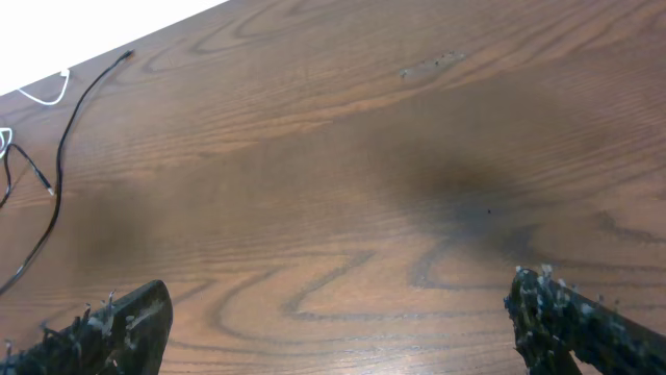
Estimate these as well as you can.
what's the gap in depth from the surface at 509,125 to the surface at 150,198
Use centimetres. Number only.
12.9

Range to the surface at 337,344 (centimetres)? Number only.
32.9

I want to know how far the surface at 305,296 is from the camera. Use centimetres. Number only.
35.9

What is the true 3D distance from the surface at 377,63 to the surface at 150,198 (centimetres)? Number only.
37.7

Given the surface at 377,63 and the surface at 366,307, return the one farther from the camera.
surface at 377,63

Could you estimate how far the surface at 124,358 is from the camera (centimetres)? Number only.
7.9

